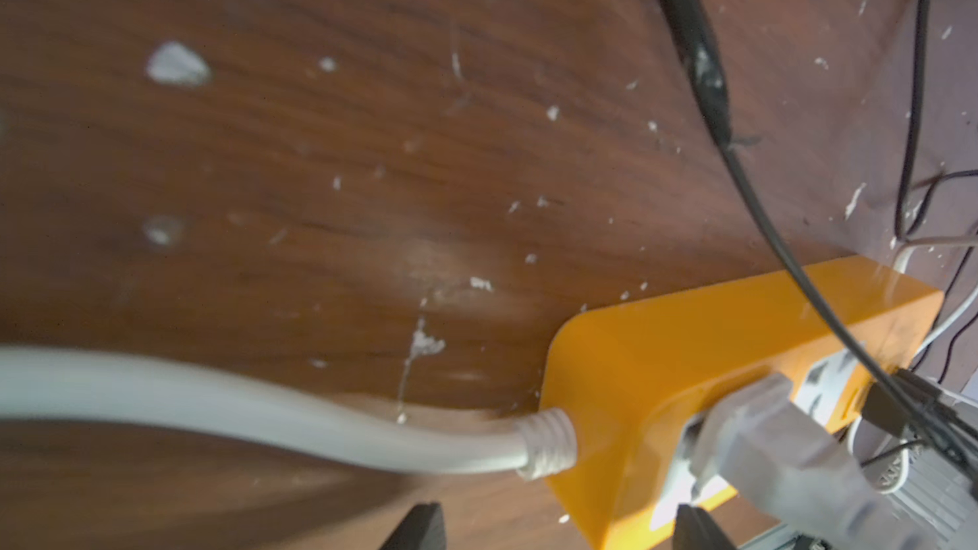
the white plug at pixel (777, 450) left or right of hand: Right.
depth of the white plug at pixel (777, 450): 9 centimetres.
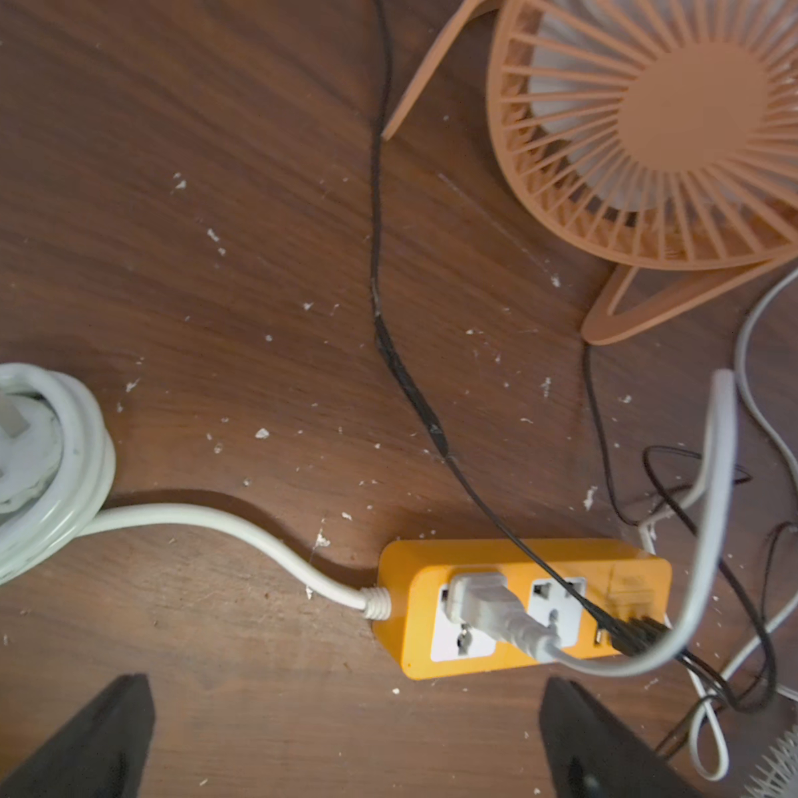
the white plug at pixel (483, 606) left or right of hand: Right.
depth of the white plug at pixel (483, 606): 18 centimetres.
